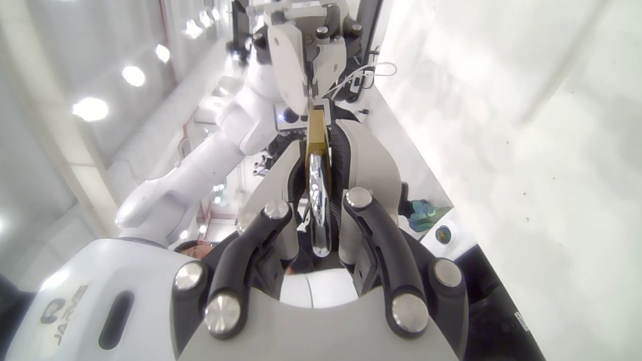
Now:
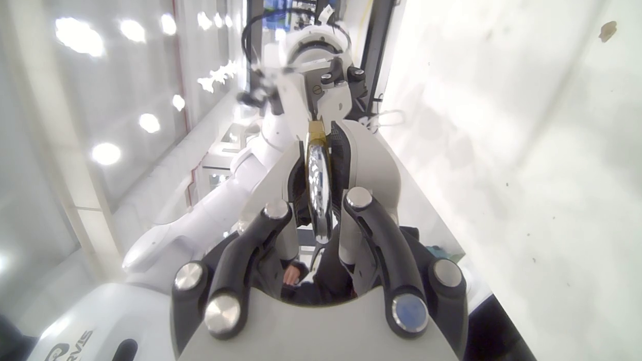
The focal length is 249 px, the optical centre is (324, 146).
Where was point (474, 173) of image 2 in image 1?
[472, 130]
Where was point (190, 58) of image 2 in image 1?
[172, 4]
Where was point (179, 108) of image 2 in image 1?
[164, 59]
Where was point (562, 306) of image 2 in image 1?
[551, 266]
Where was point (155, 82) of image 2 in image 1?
[137, 31]
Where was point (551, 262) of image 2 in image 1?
[544, 223]
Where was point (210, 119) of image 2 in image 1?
[199, 71]
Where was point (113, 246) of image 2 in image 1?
[111, 200]
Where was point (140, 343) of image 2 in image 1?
[137, 294]
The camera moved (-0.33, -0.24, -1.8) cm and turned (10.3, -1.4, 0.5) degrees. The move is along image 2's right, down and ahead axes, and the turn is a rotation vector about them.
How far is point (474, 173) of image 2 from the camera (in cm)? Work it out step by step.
Match in image 1: (472, 130)
Lens distortion: small
Without the rotation = (472, 130) rotated by (-10.3, 1.4, -0.5) degrees = (481, 174)
Parallax in x = 481 - 474 = 7 px, too small to triangulate
Estimated depth ~ 28.2 cm
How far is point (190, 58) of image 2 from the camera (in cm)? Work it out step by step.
Match in image 1: (172, 4)
Lens distortion: small
Without the rotation = (172, 4) rotated by (-10.3, 1.4, -0.5) degrees = (191, 61)
Parallax in y = 61 - 58 = 3 px, too small to triangulate
Estimated depth ~ 492.7 cm
